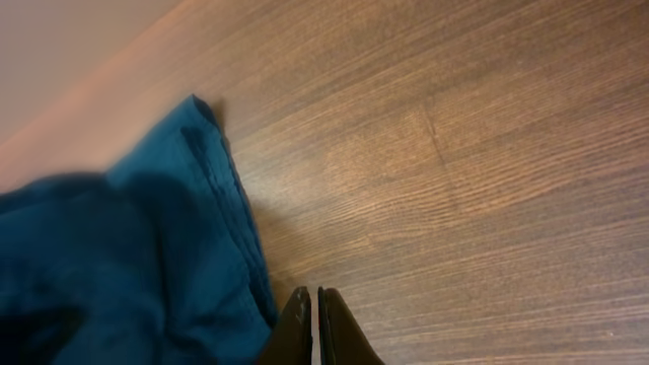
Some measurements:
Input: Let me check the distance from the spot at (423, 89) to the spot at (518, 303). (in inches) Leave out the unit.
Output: 7.0
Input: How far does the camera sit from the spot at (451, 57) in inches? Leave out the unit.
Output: 10.7
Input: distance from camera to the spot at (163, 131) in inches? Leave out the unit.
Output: 15.0
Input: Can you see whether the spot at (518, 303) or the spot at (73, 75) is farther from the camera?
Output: spot at (73, 75)
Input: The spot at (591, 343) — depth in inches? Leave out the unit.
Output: 8.1
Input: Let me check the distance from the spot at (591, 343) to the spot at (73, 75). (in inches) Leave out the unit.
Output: 26.1
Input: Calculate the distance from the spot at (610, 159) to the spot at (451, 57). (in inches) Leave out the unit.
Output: 5.3
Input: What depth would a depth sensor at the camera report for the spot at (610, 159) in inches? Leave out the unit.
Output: 8.5
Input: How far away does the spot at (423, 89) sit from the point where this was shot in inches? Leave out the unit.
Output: 10.9
